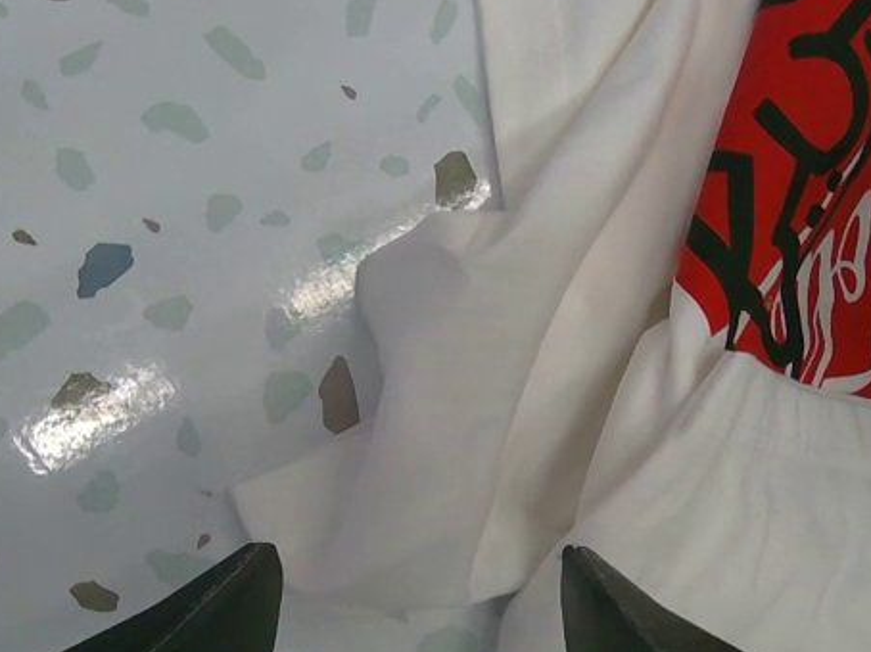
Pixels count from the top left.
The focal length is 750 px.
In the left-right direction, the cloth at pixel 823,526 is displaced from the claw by 15 cm right.
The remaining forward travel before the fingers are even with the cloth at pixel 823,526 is 8 cm.
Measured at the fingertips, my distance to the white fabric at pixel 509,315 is 8 cm.
